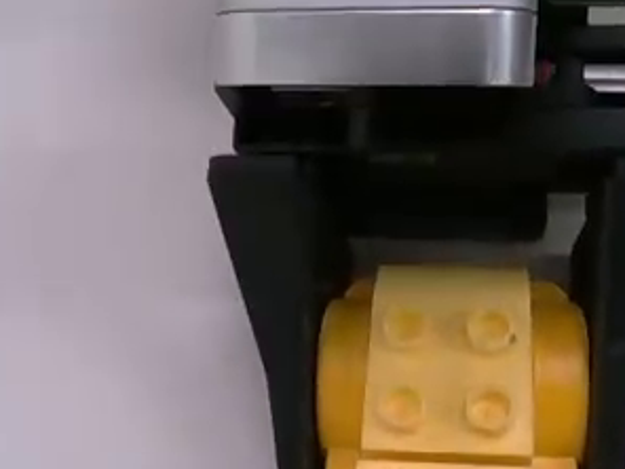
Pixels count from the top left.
**Question:** Jaw opening for the light yellow block seen at (450, 345)? In centimeters, please. Tell me briefly.
**Answer:** That'd be about 3.1 centimetres.

**Question:** depth of the light yellow block seen at (450, 345)
In centimeters, please. Tell me briefly.
**Answer:** 15.9 centimetres.

